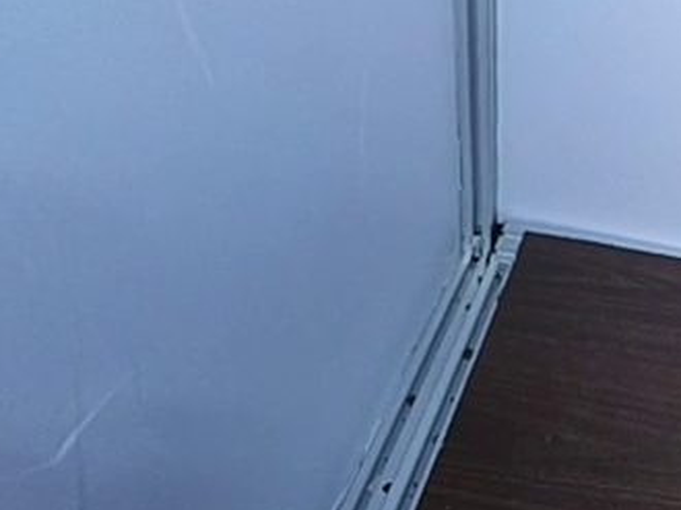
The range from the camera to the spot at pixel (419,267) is 56.5 centimeters.
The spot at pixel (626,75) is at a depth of 55.6 centimeters.
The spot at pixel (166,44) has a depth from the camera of 25.6 centimeters.
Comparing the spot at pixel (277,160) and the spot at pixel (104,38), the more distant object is the spot at pixel (277,160).
